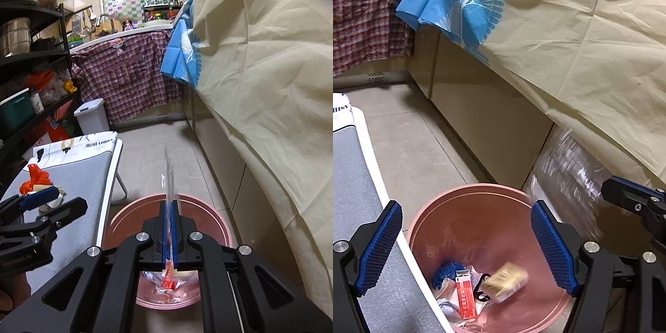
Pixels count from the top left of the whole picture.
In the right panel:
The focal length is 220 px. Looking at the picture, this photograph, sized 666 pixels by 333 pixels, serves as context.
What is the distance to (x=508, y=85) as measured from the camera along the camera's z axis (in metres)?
0.50

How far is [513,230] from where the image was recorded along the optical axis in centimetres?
40.9

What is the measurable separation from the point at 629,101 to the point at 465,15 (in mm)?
429

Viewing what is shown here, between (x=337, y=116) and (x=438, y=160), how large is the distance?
0.48 m

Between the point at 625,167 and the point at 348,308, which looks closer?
the point at 348,308

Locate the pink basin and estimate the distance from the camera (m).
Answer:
(467, 203), 0.366 m

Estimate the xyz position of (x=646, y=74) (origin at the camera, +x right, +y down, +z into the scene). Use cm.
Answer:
(19.8, -11.1, 21.9)

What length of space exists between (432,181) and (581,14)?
634 millimetres

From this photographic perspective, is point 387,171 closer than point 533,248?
No

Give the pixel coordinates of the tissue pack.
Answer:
(504, 281)

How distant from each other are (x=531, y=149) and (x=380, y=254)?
1.447 ft

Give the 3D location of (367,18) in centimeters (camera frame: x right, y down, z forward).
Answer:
(-61.0, -70.4, 71.9)

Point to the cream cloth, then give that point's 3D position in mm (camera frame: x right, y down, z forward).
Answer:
[626, 32], at (188, -177, 226)

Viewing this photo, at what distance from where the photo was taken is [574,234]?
3.57 inches

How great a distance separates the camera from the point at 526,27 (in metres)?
0.34

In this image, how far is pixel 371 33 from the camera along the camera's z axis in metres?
0.79

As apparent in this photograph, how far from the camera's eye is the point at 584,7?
10.23 inches

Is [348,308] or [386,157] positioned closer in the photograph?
[348,308]

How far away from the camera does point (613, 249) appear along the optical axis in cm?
36.3

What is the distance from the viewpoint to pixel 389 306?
15.1 cm
